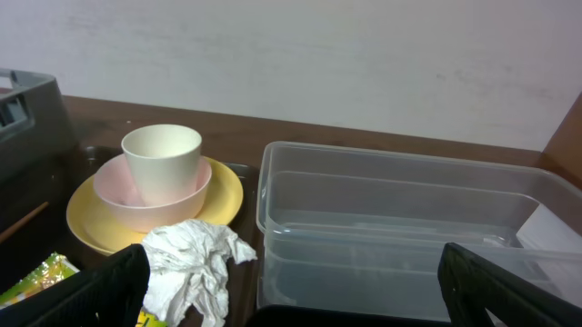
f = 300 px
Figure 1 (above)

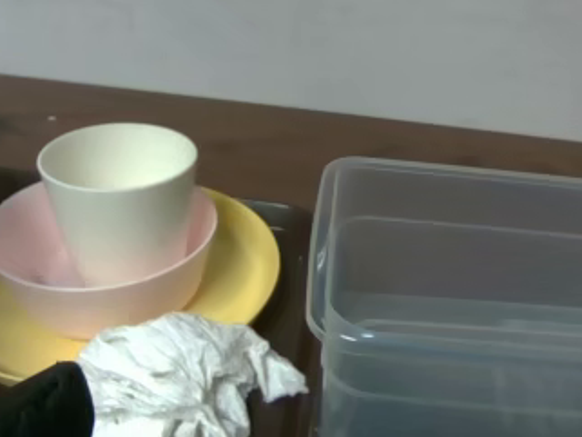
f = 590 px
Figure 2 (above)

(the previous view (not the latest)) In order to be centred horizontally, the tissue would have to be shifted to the right.
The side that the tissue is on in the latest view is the left.
